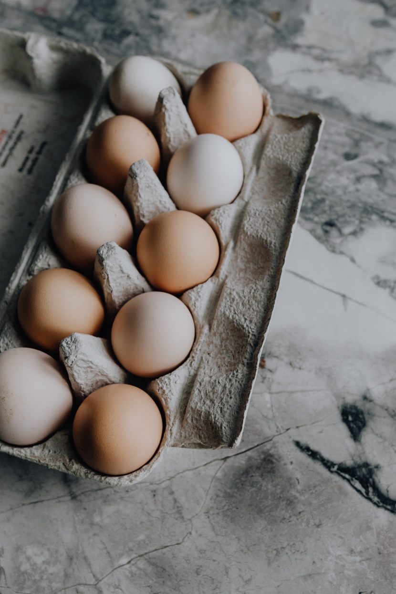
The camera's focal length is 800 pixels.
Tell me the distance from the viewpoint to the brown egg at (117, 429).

Roughly 37.1cm.

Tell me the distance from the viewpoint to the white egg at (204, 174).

Roughly 43.1cm.

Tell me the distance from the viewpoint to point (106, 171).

Roughly 44.6cm.

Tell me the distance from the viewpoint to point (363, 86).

Roughly 56.4cm.

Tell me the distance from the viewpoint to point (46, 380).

Roughly 38.6cm.

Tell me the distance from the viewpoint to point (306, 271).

Roughly 48.5cm.

